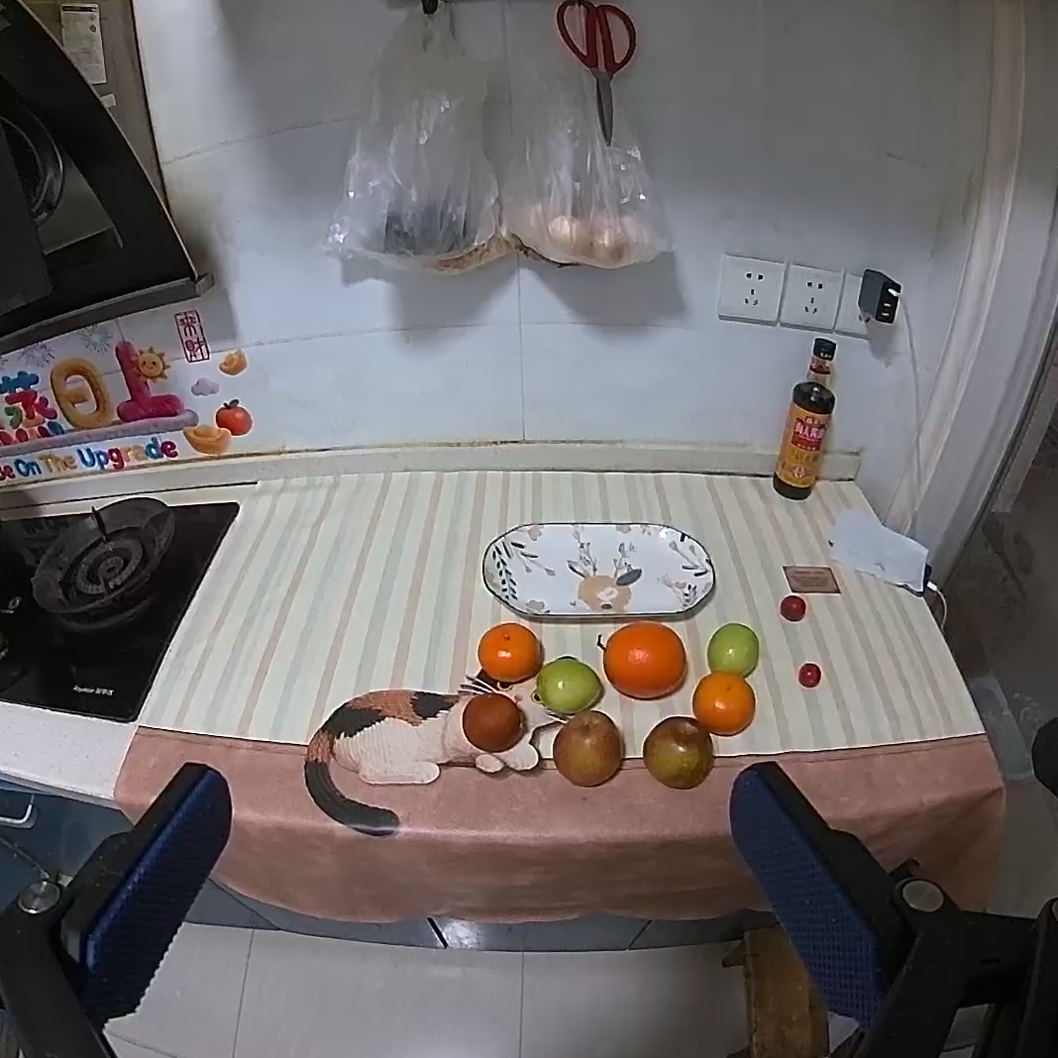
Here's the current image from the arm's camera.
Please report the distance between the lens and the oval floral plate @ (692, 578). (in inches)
The depth is 27.5 inches.

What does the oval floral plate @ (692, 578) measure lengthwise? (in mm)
I make the oval floral plate @ (692, 578) about 280 millimeters.

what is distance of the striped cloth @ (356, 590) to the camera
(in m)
About 0.739 meters from the camera.

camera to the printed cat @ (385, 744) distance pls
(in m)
It's 0.584 meters away.

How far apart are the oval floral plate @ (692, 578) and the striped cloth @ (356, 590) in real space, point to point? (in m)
Just about 0.410 meters.

